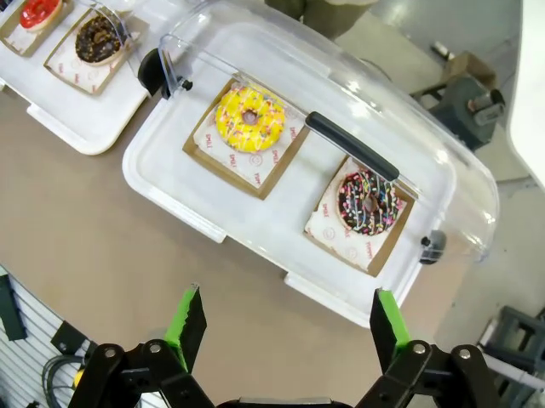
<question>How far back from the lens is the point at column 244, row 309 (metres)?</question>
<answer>0.430</answer>
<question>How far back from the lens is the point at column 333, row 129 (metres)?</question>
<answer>0.243</answer>
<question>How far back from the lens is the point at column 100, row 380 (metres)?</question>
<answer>0.079</answer>
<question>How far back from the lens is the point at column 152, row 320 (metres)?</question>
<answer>0.410</answer>
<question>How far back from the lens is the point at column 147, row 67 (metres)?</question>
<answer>0.351</answer>
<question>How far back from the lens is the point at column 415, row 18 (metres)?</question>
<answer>1.465</answer>
